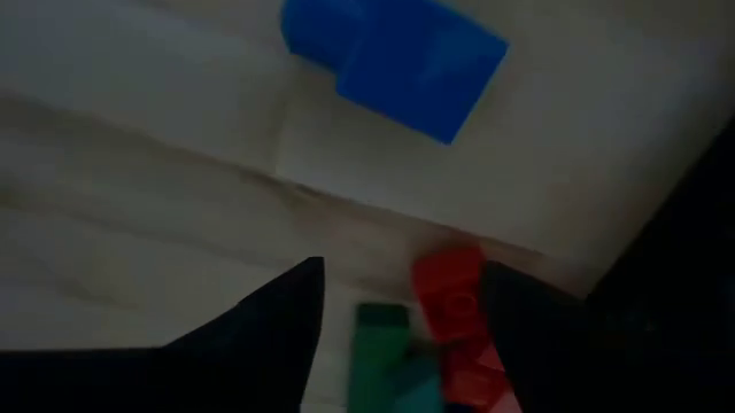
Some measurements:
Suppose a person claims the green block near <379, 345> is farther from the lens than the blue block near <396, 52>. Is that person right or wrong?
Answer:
Right.
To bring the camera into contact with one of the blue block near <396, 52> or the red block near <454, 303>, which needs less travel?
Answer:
The blue block.
